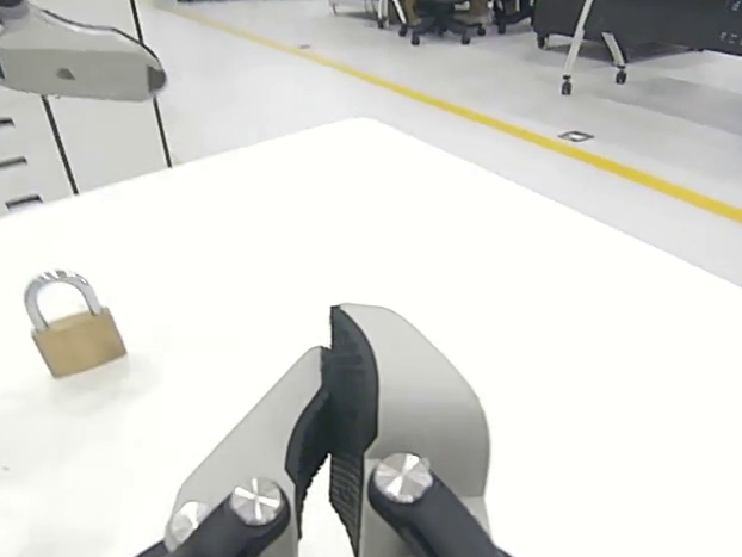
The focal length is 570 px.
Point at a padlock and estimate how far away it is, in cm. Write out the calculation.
Location: (75, 344)
Opposite edges: (33, 335), (102, 307)
Size in pixels = √((102 − 33)² + (335 − 307)²) = 74 px
Actual size ≈ 4.3 cm
Depth = focal length × actual size ÷ size in pixels = 570 × 4.3 ÷ 74 = 33.1 cm
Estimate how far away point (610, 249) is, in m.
0.37
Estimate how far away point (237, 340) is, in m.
0.34
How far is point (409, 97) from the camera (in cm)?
317.7
